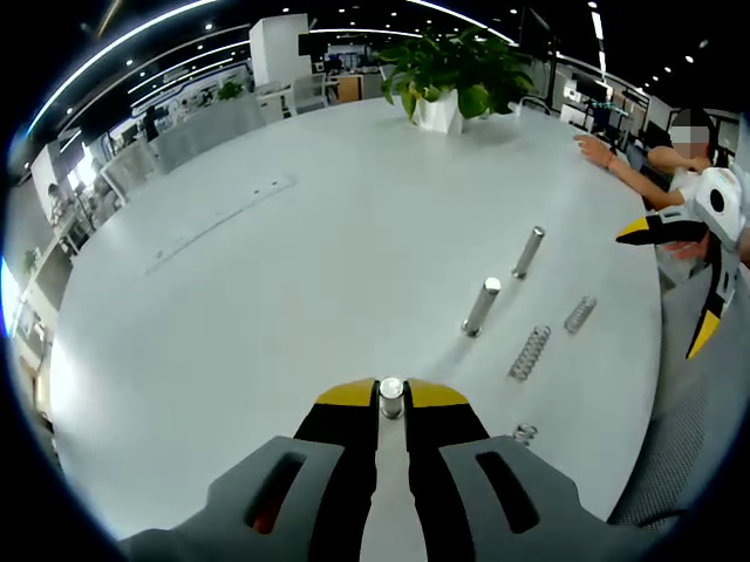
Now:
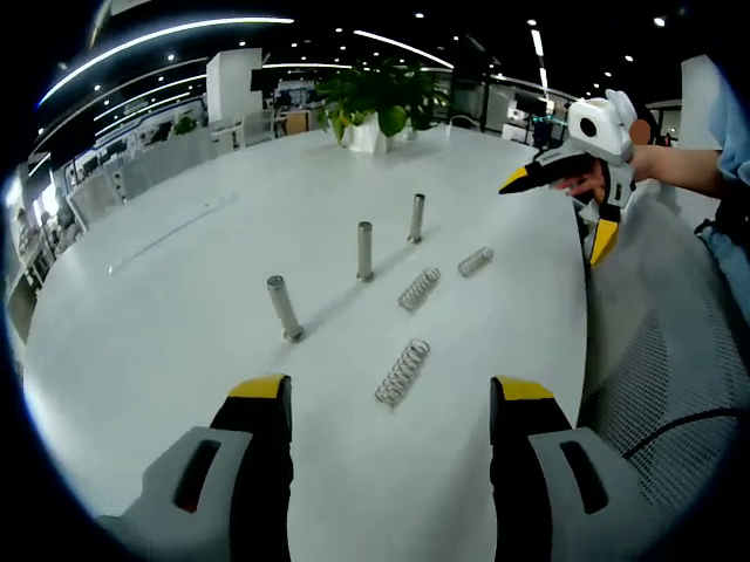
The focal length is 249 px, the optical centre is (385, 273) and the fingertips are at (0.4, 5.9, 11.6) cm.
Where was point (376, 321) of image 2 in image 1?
[488, 392]
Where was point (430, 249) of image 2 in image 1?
[536, 288]
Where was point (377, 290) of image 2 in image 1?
[484, 348]
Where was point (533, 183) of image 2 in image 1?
[650, 238]
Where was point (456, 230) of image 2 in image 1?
[558, 260]
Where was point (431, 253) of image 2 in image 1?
[538, 294]
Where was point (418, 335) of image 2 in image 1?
[528, 412]
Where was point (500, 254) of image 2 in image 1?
[601, 303]
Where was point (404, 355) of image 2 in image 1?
[515, 435]
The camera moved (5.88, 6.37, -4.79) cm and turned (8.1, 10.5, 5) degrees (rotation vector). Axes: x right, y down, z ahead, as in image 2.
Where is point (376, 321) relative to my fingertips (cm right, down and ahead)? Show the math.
In image 1: (488, 392)
Lens distortion: too large to triangulate
Depth by eye ~ 19.9 cm
Right of the camera = (x - centre x) * depth / focal length = (376 - 385) * 19.9 / 249 = -0.7 cm
Down from the camera = (y - centre y) * depth / focal length = (321 - 273) * 19.9 / 249 = 3.8 cm
Offset = (right, down, depth) - fingertips = (-0.7, 3.8, 19.9) - (0.4, 5.9, 11.6) = (-1.1, -2.1, 8.3) cm
Would closing now pinch that exact spot? no
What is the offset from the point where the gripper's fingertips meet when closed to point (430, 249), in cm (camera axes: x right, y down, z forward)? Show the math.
In image 1: (536, 288)
Lens distortion: large, but it mostly cancels out here
Corrected for the turn = (536, 288) rotated by (-8.1, -10.5, -5) degrees = (483, 311)
Parallax in y = 311 - 249 = 62 px
Pixels from centre = 311 - 273 = 38 px
Depth = (focal length * move down - pixels from centre * move ahead) / parallax = (249 * 6.37 - 38 * (-4.79)) / 62 = (1586.13 - (-182.02)) / 62 = 1768.15 / 62 = 28.5 cm
Right of the camera ~ 5.3 cm
Down from the camera ~ -2.8 cm
Offset = (right, down, depth) - fingertips = (5.3, -2.8, 28.5) - (0.4, 5.9, 11.6) = (4.9, -8.7, 16.9) cm
Would closing now pinch that exact spot? no
